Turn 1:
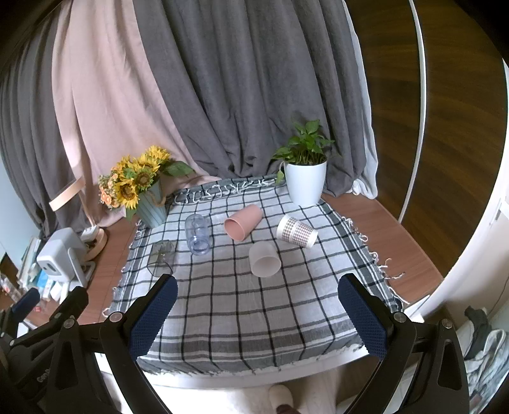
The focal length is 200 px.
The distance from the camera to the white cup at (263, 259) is four hundred thirty millimetres.
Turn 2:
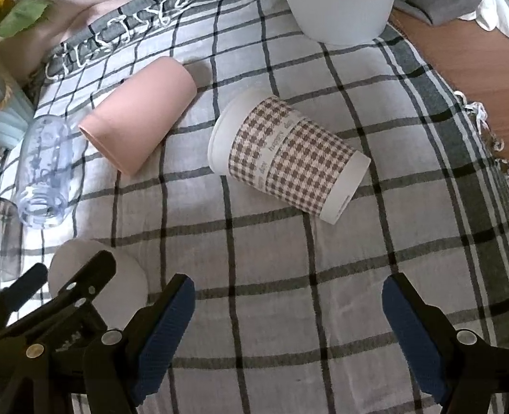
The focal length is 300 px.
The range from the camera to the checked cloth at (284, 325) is one hundred ninety millimetres.
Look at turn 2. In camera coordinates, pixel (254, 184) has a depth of one hundred ninety-six millimetres.
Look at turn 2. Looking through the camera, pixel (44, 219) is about two hundred eighty-three millimetres away.
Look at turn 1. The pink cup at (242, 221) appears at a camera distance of five hundred twenty-nine millimetres.
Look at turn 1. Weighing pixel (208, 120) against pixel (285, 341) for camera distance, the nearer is pixel (285, 341).
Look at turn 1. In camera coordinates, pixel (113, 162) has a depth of five hundred seventy-eight millimetres.
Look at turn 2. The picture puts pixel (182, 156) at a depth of two hundred sixty-six millimetres.
